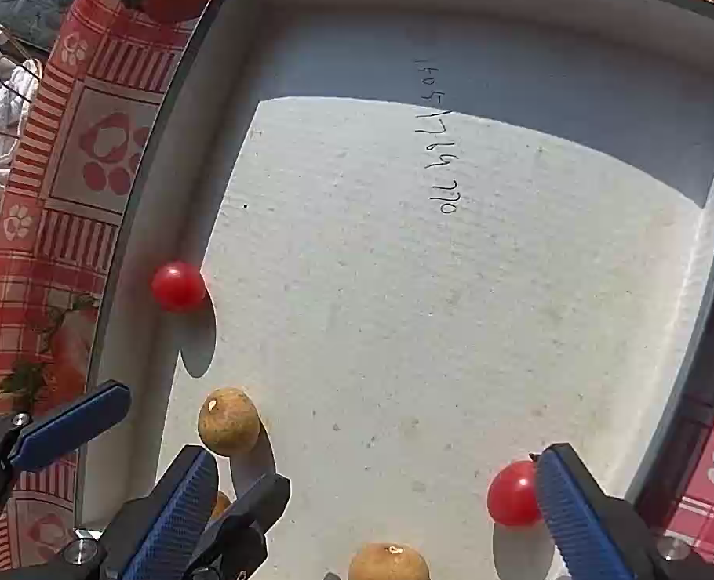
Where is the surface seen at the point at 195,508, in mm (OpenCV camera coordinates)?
(-36, 48, 95)

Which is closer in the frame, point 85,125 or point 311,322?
point 311,322

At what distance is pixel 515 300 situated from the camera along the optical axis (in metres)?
0.148

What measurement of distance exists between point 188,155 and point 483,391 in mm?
160

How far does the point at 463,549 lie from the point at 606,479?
2.18 inches

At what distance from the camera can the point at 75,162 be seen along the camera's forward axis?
219 millimetres

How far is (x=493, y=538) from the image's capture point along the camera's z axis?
0.144m

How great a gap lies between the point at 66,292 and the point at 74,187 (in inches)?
2.22

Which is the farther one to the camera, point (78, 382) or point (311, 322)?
point (78, 382)

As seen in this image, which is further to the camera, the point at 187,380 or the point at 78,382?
the point at 78,382

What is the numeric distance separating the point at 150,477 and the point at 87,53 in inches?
8.83

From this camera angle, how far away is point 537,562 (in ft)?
0.450

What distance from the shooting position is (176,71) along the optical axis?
182mm

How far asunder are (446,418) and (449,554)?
5.1 centimetres

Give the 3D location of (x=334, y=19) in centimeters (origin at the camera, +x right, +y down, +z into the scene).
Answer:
(-1.1, -11.9, 18.7)

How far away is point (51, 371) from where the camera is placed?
0.229 metres

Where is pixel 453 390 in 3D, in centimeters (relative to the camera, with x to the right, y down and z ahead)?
(3.2, 3.3, 15.5)

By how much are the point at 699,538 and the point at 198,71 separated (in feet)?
0.881

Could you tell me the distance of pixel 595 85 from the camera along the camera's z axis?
5.50 inches

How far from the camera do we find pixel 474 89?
15.8cm

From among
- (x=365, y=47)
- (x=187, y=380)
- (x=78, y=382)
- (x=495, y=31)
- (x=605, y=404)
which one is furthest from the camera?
(x=78, y=382)

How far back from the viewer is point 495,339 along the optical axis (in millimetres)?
150

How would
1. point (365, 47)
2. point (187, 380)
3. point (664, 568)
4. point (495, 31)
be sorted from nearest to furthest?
point (664, 568) < point (495, 31) < point (365, 47) < point (187, 380)
